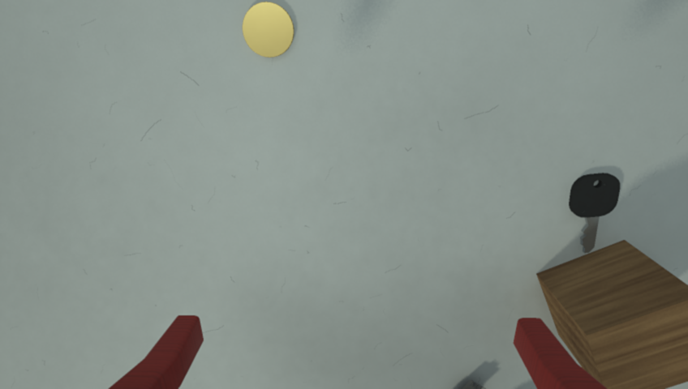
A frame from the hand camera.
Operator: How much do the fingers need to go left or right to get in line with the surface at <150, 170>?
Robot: Roughly 10.0 centimetres to the left.
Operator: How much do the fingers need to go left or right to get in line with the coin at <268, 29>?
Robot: Roughly 3.8 centimetres to the left.
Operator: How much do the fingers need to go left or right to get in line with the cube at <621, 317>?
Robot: Roughly 11.3 centimetres to the right.
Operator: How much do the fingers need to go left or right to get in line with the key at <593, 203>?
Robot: Roughly 11.6 centimetres to the right.
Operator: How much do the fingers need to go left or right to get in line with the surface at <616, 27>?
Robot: Roughly 10.8 centimetres to the right.
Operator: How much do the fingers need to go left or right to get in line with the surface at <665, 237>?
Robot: Roughly 16.0 centimetres to the right.
